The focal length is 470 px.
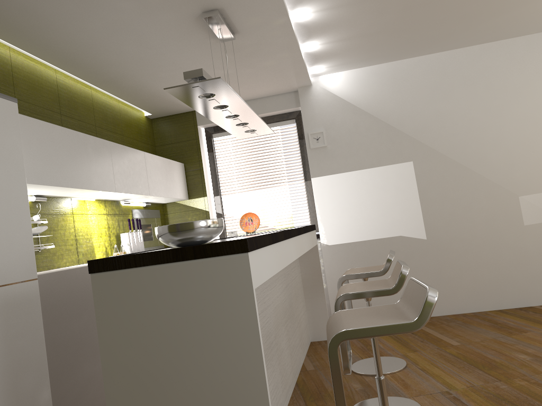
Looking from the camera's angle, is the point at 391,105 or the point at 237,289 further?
the point at 391,105

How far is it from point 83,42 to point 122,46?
28 centimetres

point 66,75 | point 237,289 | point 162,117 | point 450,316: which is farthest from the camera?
point 162,117

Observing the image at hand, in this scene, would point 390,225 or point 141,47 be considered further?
point 390,225

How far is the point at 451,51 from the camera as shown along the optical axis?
4961mm

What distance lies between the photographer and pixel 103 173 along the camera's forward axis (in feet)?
12.2

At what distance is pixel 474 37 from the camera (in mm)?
4685

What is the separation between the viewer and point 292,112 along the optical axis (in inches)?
217

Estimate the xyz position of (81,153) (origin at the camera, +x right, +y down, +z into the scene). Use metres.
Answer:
(-1.39, -0.37, 3.45)

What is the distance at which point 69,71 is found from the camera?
152 inches

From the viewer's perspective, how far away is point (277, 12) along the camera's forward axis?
10.9 feet

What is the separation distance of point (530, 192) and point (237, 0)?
3.55 metres

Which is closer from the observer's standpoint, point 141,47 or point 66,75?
point 141,47

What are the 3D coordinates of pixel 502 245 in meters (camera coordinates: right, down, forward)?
(2.37, 0.43, 4.82)

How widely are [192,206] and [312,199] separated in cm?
140

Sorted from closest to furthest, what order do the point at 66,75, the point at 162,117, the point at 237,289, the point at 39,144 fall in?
the point at 237,289 → the point at 39,144 → the point at 66,75 → the point at 162,117

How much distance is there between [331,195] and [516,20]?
2427 mm

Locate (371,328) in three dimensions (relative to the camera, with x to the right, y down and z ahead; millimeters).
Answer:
(374, 467, 1750)

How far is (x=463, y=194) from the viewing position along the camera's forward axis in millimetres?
4901

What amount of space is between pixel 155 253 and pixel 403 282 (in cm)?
140

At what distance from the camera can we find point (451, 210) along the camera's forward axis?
16.1ft

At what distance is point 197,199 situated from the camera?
18.2 feet

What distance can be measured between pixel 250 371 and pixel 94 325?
1.71m
